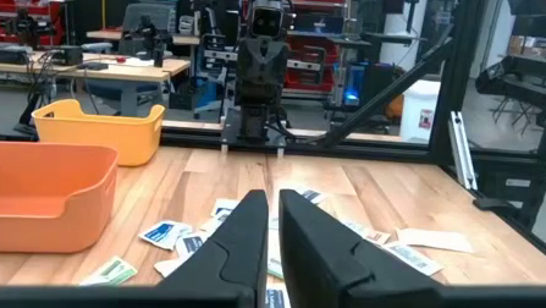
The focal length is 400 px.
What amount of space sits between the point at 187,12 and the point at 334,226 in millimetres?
4902

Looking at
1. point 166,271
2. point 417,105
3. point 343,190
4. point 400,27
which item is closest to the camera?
point 166,271

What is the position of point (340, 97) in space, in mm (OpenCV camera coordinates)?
(728, -627, 4413)

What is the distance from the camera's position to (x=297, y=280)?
0.086 metres

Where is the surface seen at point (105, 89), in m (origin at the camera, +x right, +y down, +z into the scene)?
(-1.086, -0.416, 2.467)

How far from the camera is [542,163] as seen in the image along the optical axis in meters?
0.804

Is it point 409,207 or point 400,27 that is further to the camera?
point 400,27

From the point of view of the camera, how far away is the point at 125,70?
1957 millimetres

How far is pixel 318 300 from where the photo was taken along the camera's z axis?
0.074 metres

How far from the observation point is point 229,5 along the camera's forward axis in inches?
176.93

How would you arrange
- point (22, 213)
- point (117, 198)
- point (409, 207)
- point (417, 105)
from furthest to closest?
point (417, 105) → point (409, 207) → point (117, 198) → point (22, 213)

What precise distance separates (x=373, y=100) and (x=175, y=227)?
0.455 m

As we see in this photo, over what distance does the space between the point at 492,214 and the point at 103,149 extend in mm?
558

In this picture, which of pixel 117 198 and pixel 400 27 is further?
pixel 400 27

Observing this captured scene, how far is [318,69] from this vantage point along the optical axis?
14.215 feet

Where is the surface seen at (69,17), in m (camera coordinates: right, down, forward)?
(-2.368, -1.582, 4.339)

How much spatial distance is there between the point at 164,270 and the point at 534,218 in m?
0.758

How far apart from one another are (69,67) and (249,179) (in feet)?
5.476

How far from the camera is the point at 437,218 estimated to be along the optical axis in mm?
574

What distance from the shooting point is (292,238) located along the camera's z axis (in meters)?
0.089

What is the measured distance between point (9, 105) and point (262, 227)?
4255mm

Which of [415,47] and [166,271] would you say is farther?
[415,47]

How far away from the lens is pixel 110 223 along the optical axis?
1.546ft
